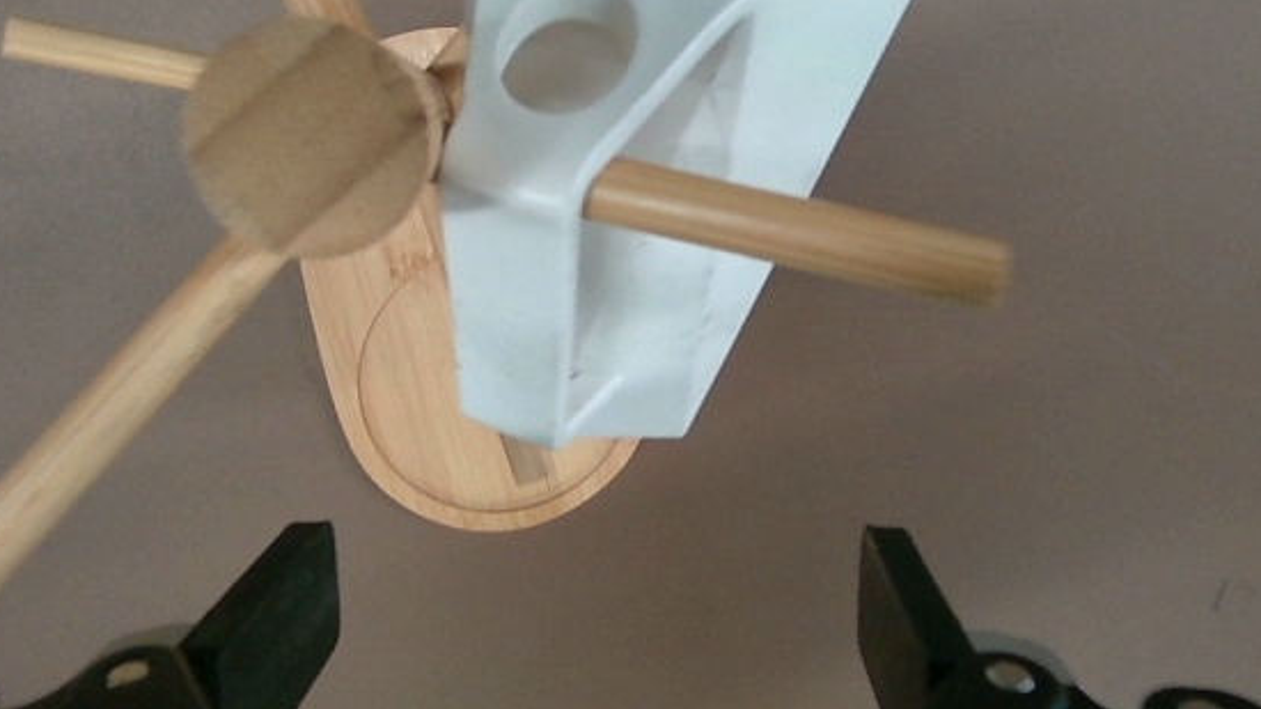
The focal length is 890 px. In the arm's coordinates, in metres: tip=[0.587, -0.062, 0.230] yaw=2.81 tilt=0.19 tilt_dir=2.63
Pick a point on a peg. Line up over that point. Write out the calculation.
Peg: at (831, 237)
Where the gripper would land: (530, 322)
Error right in the picture ≈ 0.024 m
Error up in the picture ≈ 0.069 m
Picture right, in the arm's axes = (cos(yaw), sin(yaw)) = (cos(2.81), sin(2.81)) = (-0.946, 0.326)
Picture up, in the arm's axes = (-sin(yaw), cos(yaw)) = (-0.326, -0.946)
Move = error right × picture right + error up × picture up = 0.024 × (-0.946, 0.326) + 0.069 × (-0.326, -0.946) = (-0.045, -0.057) m
Goal = tip + move = (0.587, -0.062) + (-0.045, -0.057) = (0.542, -0.119) m
Distance to move = √((-0.045)² + (-0.057)²) = 0.073 m
Lined up before the move (within 0.02 m)? 0.073 ≥ 0.02, so no
